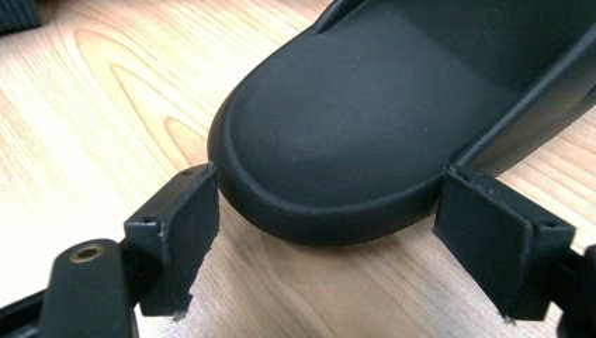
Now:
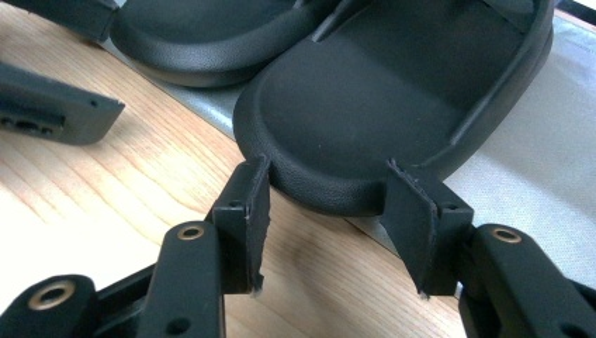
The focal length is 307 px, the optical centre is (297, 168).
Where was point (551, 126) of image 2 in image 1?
out of view
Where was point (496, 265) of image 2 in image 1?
on the gripper
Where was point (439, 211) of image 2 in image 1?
on the gripper
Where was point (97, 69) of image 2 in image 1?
out of view
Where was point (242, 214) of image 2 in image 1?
on the gripper
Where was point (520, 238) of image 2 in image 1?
on the gripper
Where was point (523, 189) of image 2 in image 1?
out of view
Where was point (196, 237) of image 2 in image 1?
on the gripper
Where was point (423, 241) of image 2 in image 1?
on the gripper
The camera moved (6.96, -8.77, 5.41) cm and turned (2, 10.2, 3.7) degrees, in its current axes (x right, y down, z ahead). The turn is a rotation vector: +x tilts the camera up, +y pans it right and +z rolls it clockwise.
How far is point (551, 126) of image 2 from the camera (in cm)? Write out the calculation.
Same point in image 1: out of view, so can't triangulate
Depth: about 18.9 cm
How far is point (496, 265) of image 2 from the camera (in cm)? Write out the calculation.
Same point in image 1: it moves with the camera, so can't triangulate
Depth: about 5.7 cm
